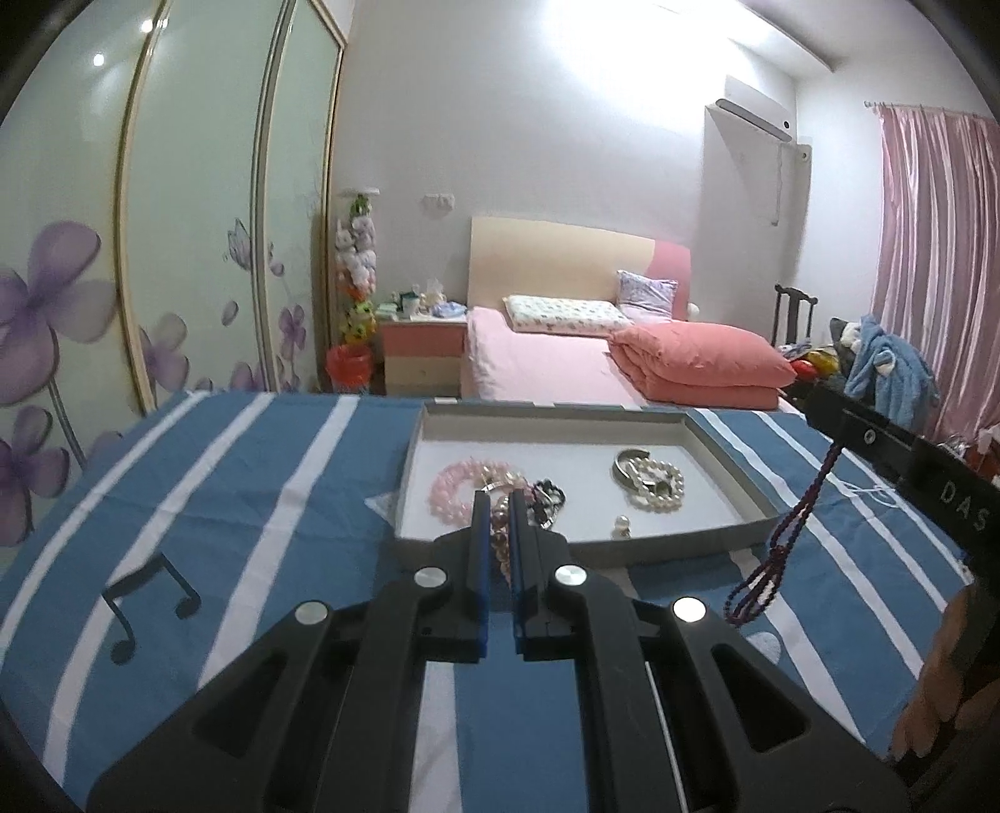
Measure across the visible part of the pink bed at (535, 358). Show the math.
Actual size ~ 63.5 cm
Edge pixels: (468, 352), (615, 366)
Size in the image = sqrt((615 - 468)**2 + (366 - 352)**2) = 148 px
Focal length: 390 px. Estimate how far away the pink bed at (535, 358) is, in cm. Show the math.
Distance from the camera = focal length * actual size / size in the image = 390 * 63.5 / 148 = 167.3 cm
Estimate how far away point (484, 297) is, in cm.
219.4
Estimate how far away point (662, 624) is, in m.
0.060
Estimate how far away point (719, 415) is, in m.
0.526
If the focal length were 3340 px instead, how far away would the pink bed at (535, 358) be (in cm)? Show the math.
Distance from the camera = focal length * actual size / size in the image = 3340 * 63.5 / 148 = 1433.0 cm
